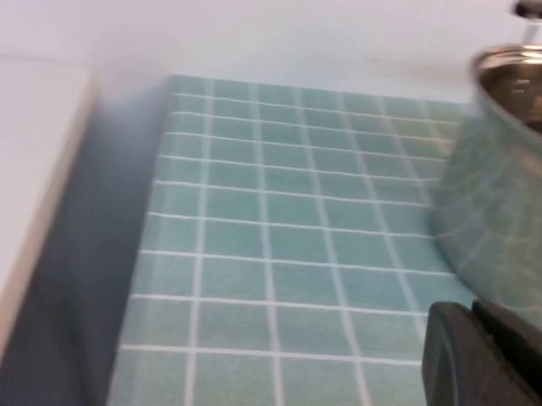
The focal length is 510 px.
nearest to cam (the spot at pixel (379, 227)|the spot at pixel (237, 264)) = The spot at pixel (237, 264).
camera depth of the spot at pixel (536, 243) = 0.317 meters.
lens-to-spot at pixel (322, 199) distance = 0.441 meters.
the spot at pixel (130, 106) distance from viewpoint = 0.613 meters.
the spot at pixel (524, 140) depth (from camera) = 0.301 meters.
